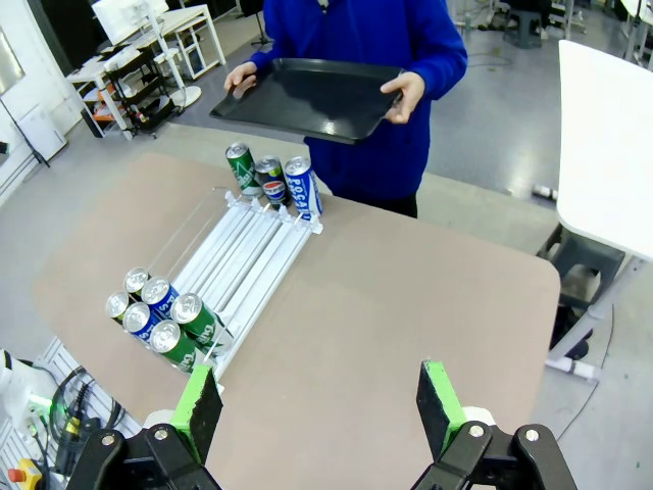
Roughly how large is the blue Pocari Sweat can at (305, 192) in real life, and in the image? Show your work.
Physical size ≈ 11.8 cm
Edges: (294, 158), (312, 214)
Size in the image = sqrt((312 - 294)^2 + (214 - 158)^2) = 59 px
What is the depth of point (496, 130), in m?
2.182
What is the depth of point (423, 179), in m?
2.026
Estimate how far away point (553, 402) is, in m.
1.250
